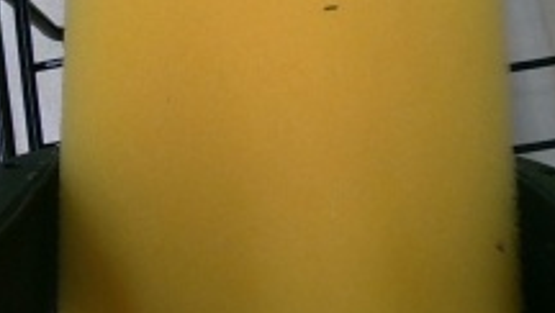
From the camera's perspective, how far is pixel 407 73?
0.076m

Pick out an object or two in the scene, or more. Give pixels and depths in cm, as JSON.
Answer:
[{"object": "sponge", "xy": [289, 150], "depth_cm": 7.5}]

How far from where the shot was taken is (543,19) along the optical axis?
0.161m

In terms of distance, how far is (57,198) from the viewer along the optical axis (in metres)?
0.077

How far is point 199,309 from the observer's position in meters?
0.073

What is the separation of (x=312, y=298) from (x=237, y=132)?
0.078ft

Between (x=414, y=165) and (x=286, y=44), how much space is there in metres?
0.023

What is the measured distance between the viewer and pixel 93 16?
0.075 meters

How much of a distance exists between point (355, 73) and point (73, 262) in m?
0.046

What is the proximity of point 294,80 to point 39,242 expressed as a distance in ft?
0.132

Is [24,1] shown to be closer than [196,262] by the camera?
No

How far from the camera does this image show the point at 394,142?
0.076m

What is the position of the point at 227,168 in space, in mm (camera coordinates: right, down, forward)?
(-7, 2, 74)

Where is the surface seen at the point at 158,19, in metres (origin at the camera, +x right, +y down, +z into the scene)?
(-0.016, -0.019, 0.075)

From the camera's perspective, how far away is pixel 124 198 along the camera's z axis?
2.90 inches

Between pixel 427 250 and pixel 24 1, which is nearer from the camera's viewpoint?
pixel 427 250

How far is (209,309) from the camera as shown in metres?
0.073
